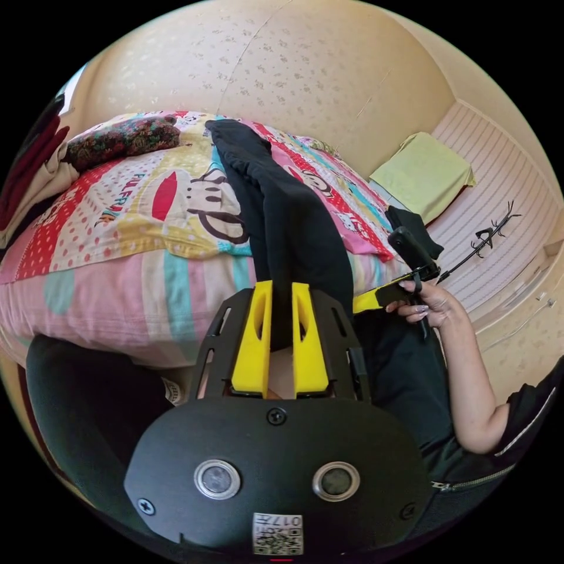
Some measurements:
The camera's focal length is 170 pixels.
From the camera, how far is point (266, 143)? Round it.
51 cm
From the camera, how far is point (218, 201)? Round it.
22 cm
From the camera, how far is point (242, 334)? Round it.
8 cm
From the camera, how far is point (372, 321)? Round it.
39 cm
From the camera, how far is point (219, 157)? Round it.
34 cm
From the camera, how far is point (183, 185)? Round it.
22 cm
